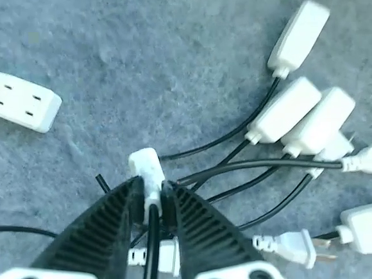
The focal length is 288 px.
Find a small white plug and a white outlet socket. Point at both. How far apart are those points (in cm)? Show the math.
Small white plug: at (144, 165), depth ≈ 14.4 cm
White outlet socket: at (18, 102), depth ≈ 20.2 cm
Difference across the image ≈ 10.0 cm
Depth difference = 20.2 - 14.4 = 5.8 cm
Distance = sqrt(difference across the image^2 + depth difference^2) = sqrt(10.0^2 + 5.8^2) = 11.6 cm
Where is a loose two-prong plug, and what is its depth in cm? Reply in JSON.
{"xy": [292, 246], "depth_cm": 19.0}
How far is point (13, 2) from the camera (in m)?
0.236
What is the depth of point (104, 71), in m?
0.229
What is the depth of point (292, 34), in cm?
21.2
